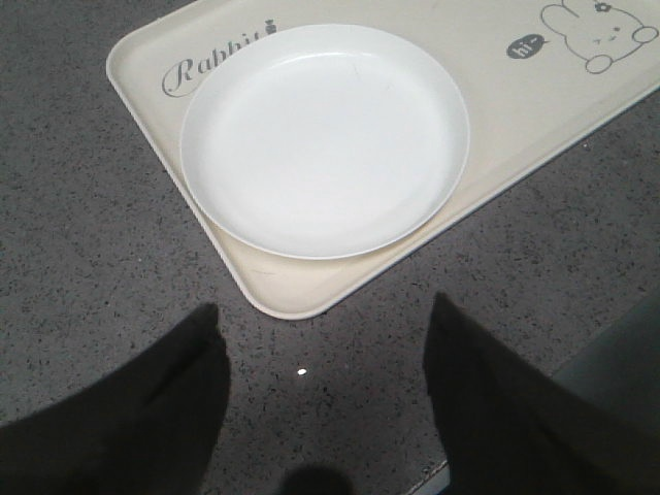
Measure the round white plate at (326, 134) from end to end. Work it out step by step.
True size: about 18.0 cm
Edge pixels: (182, 141), (468, 141)
Size in the image = 468 - 182 = 286 px
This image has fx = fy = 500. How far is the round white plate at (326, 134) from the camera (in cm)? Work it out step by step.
Distance = focal length * true size / size in the image = 500 * 18.0 / 286 = 31.5 cm
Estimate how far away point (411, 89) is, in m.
0.35
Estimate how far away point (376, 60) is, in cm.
36.1
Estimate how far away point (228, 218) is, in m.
0.31
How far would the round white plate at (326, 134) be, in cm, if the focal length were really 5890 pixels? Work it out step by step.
Distance = focal length * true size / size in the image = 5890 * 18.0 / 286 = 370.7 cm
